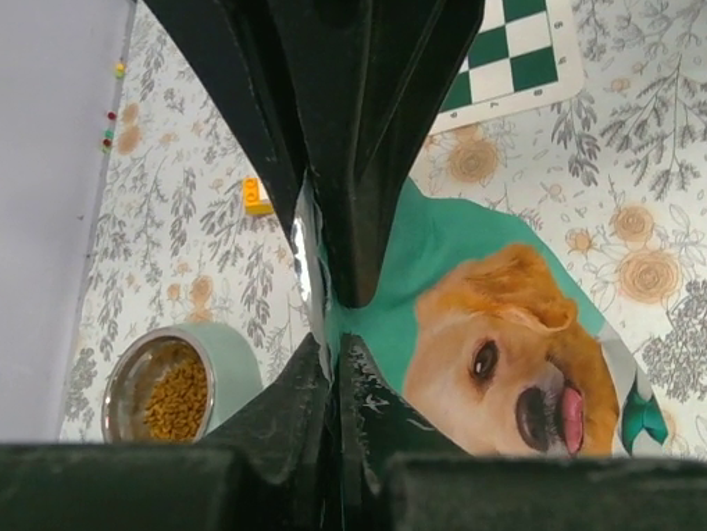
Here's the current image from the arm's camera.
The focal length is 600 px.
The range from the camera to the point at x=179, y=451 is 3.4 cm.
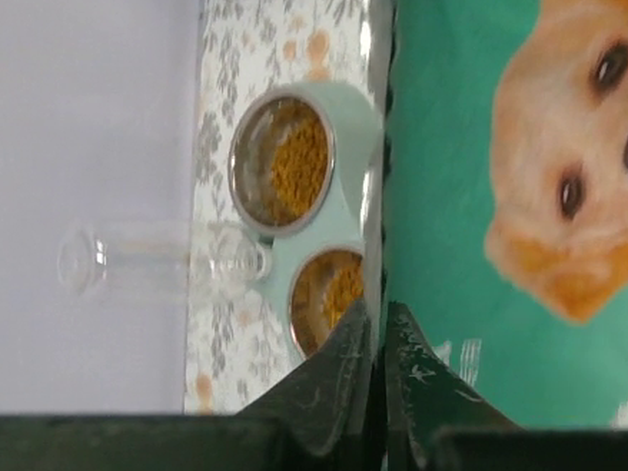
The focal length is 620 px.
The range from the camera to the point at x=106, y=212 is 67.9 cm.
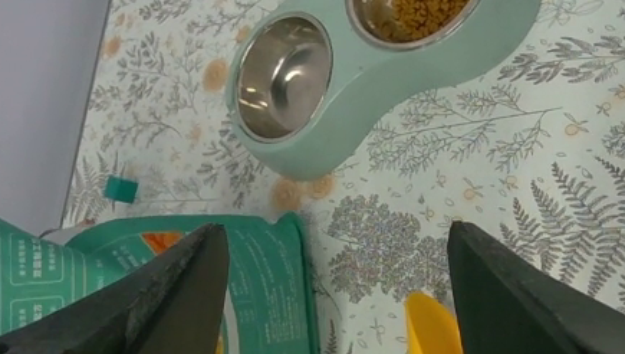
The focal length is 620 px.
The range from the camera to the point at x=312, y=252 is 55.6 cm.
